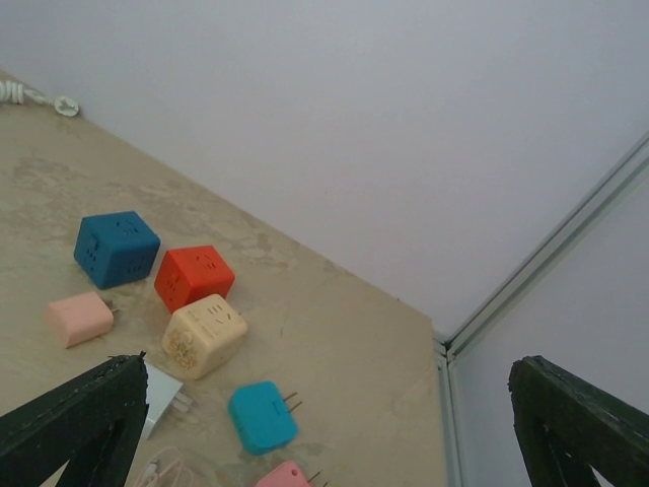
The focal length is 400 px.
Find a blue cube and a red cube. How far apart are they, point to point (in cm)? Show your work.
Blue cube: at (116, 249), depth ~ 40.2 cm
Red cube: at (193, 273), depth ~ 42.6 cm
Difference in the image plane ~ 7.6 cm
Depth difference = 42.6 - 40.2 = 2.4 cm
Total distance = sqrt(difference in the image plane**2 + depth difference**2) = sqrt(7.6**2 + 2.4**2) = 8.0 cm
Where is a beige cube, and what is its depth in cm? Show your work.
Location: (206, 330)
Edge pixels: (174, 358), (232, 309)
Size in the image = sqrt((232 - 174)**2 + (358 - 309)**2) = 76 px
Physical size ~ 7.3 cm
Distance = focal length * physical size / size in the image = 400 * 7.3 / 76 = 38.4 cm
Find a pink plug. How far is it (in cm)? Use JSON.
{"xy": [287, 472], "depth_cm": 35.1}
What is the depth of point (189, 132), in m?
0.66
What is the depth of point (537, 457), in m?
0.08
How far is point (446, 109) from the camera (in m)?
0.56
